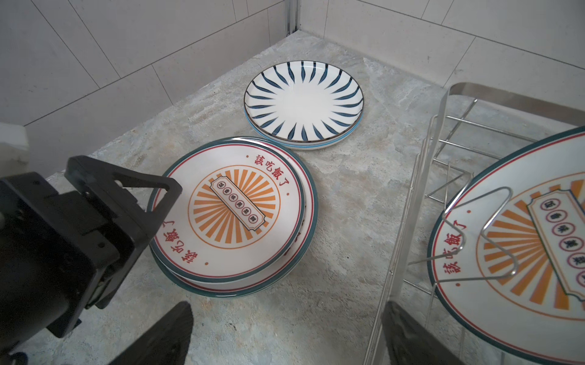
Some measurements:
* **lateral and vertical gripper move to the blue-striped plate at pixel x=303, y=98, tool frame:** Right by 43 millimetres and up by 70 millimetres
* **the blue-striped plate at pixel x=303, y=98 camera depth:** 367 millimetres
